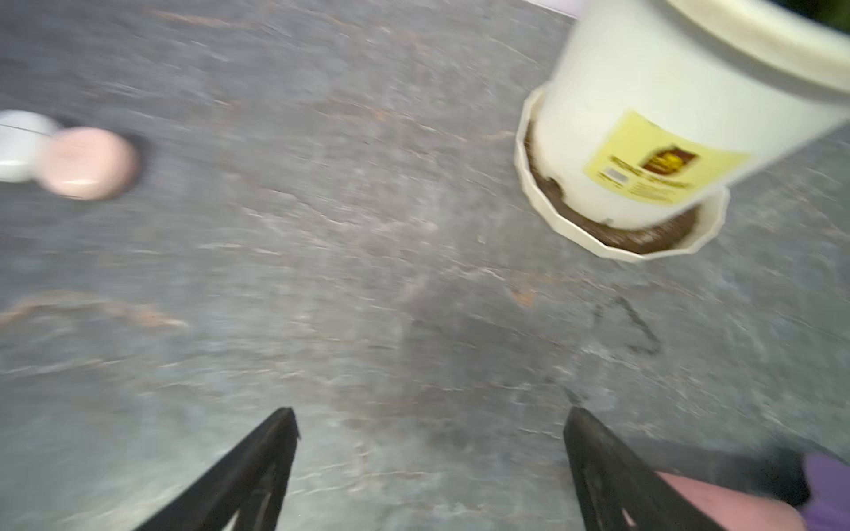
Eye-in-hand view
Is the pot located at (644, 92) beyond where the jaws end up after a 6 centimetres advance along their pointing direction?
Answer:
yes
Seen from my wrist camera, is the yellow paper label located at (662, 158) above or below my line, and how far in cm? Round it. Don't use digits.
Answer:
six centimetres up
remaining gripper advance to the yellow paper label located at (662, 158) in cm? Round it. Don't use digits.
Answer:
ten centimetres
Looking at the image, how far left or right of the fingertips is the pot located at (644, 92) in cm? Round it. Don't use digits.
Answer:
ten centimetres right
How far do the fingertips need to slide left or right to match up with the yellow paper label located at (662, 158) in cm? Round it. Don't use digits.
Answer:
twelve centimetres right
